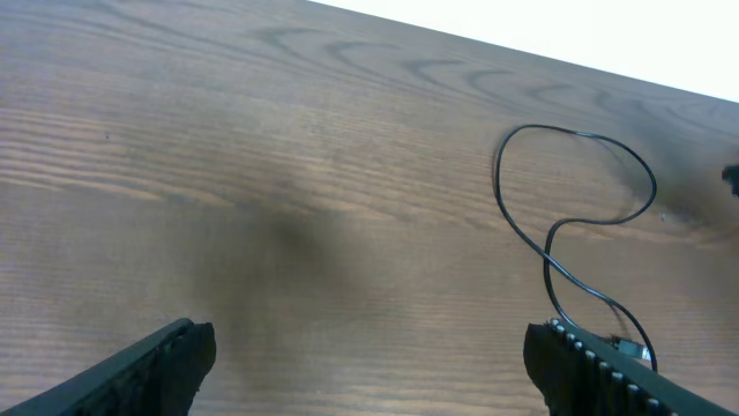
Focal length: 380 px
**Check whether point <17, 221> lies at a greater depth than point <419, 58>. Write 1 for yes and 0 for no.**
0

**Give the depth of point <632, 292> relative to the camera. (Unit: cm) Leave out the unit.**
43.1

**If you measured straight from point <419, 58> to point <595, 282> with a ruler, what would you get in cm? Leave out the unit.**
37.1

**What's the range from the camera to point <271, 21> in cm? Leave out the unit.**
49.1

